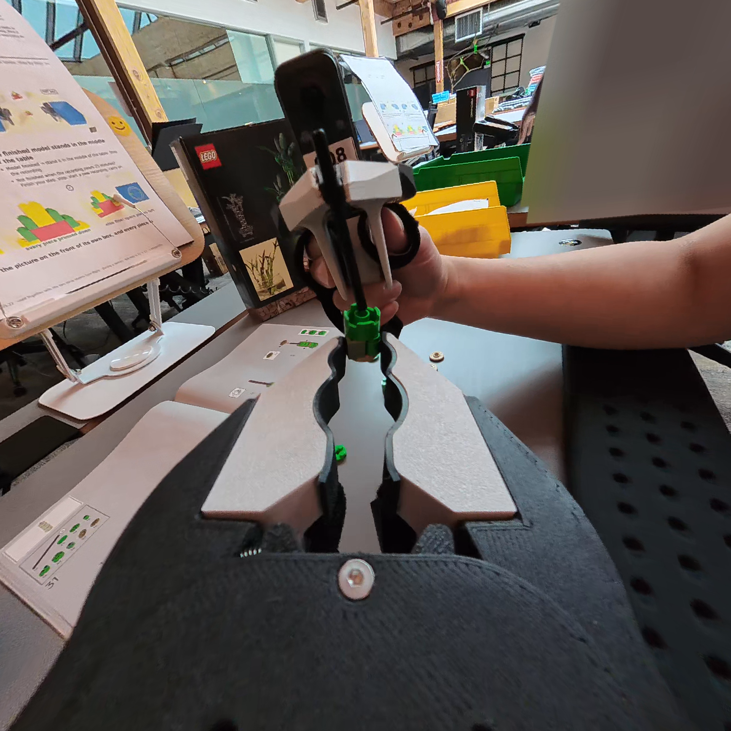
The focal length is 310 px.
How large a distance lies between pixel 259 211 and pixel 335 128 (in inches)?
11.42

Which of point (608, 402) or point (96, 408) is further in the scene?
point (96, 408)

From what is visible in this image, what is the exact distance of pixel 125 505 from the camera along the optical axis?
278mm

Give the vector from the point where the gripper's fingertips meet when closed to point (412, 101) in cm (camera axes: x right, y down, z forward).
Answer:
(20.8, -114.2, 118.8)

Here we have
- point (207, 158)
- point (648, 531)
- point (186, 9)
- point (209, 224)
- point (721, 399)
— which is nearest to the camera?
point (648, 531)

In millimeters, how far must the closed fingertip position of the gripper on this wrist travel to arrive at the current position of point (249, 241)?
403

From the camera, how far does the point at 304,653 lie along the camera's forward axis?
4.3cm

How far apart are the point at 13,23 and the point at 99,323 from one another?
307.7 centimetres

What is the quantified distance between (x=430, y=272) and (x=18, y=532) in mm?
428

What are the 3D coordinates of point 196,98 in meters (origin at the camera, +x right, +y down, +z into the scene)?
(-2.246, -3.558, 4.080)

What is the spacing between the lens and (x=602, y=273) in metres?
0.268

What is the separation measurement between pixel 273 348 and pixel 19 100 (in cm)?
38.3

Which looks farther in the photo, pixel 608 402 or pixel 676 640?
pixel 608 402

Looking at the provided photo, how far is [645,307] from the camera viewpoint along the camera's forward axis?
10.36 inches

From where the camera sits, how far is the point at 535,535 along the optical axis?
0.196 ft

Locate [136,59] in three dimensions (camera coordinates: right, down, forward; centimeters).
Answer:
(-171.8, -229.3, 229.6)

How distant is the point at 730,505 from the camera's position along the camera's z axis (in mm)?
180

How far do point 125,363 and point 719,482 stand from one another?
2.158 ft

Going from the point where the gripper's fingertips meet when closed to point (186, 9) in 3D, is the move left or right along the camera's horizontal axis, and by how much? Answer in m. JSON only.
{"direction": "left", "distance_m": 2.181}

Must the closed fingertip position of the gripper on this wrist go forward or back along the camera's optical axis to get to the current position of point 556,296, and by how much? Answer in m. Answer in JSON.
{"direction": "forward", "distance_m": 0.120}

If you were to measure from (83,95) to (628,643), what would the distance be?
645 millimetres

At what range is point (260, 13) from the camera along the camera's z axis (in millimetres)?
4618

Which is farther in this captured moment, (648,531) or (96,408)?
(96,408)

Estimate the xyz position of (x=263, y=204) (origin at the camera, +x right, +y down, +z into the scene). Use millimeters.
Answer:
(-154, -243, 462)

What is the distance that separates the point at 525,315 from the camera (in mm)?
282

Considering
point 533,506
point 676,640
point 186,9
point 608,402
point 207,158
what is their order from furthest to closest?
point 186,9, point 207,158, point 608,402, point 676,640, point 533,506

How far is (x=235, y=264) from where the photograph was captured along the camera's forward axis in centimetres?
47.3
